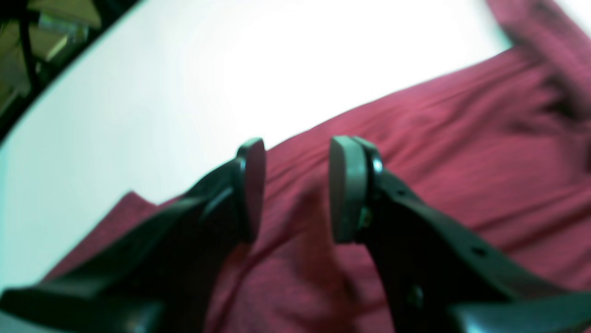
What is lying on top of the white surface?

A dark red piece of fabric is lying on the white surface.

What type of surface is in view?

A smooth white tabletop

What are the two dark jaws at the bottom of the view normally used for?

Gripping objects

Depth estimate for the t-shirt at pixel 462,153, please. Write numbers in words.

fifteen centimetres

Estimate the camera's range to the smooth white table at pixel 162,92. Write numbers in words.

twenty centimetres

